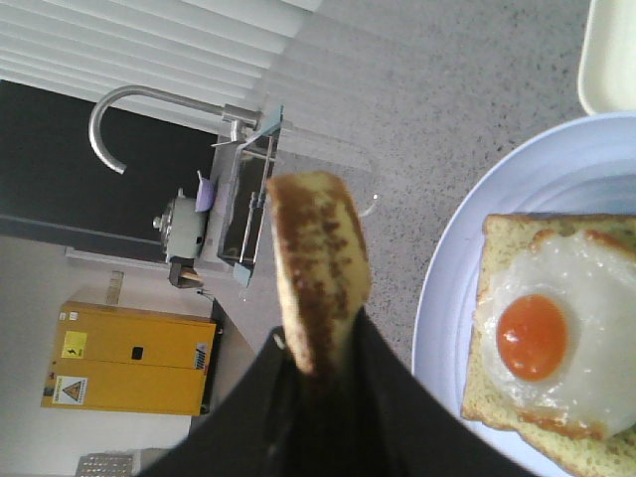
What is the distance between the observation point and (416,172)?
42.5cm

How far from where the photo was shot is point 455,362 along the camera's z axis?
1.004ft

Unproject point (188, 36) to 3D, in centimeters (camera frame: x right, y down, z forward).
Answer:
(-30.3, -45.6, 117.8)

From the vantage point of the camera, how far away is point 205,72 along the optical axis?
1.364m

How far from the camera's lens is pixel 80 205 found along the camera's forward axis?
6.170 ft

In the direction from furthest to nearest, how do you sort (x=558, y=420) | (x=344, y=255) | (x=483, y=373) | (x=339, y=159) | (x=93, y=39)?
(x=93, y=39), (x=339, y=159), (x=483, y=373), (x=558, y=420), (x=344, y=255)

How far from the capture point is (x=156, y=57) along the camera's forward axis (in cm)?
132.0

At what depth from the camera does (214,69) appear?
4.377ft

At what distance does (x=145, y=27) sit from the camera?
116.6 centimetres

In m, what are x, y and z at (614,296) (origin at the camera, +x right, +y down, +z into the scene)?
(0.115, 0.027, 0.190)

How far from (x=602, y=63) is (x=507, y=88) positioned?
8.2cm

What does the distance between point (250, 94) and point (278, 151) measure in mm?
550

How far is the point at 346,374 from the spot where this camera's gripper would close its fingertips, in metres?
0.021

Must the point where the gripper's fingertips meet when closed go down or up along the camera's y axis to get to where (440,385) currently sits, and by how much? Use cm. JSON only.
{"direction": "down", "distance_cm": 6.6}

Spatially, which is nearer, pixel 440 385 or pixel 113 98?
pixel 440 385

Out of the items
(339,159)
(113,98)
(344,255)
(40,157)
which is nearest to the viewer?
(344,255)

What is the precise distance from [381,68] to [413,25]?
65 millimetres

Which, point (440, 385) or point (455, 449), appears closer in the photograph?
point (455, 449)

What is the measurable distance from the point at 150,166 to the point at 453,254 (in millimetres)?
1790

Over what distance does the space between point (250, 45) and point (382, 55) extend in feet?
2.243

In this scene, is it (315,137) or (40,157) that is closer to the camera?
(315,137)

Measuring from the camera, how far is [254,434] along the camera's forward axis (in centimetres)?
7.1

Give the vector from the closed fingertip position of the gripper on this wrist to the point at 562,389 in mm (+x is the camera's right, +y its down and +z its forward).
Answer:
(98, 34, 85)

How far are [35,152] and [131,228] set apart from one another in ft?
1.410

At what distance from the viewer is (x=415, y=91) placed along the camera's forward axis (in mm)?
459

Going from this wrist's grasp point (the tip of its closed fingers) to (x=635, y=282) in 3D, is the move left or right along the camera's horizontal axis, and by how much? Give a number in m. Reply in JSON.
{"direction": "right", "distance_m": 0.117}

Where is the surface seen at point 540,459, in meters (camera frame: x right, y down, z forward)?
(0.112, 0.115, 0.245)
